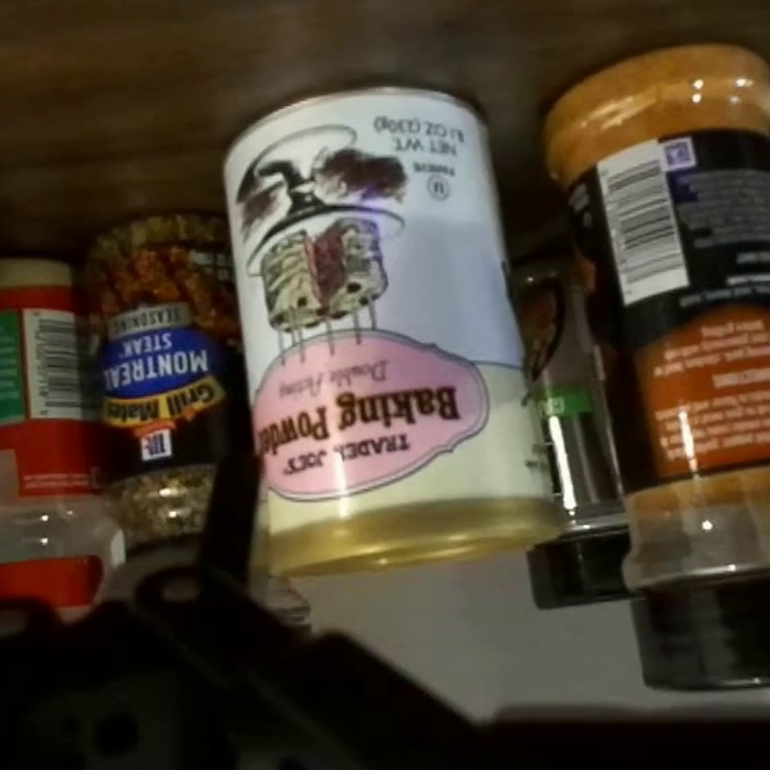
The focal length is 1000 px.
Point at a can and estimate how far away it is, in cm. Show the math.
Location: (392, 319)
Edges: (343, 93), (413, 564)
Apparent span = √((413 − 343)² + (564 − 93)²) = 476 px
True span ≈ 10.1 cm
Distance from the camera = focal length × true span / apparent span = 1000 × 10.1 / 476 = 21.2 cm
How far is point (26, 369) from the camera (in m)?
0.270
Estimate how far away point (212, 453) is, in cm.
25.2
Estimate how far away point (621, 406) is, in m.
0.218
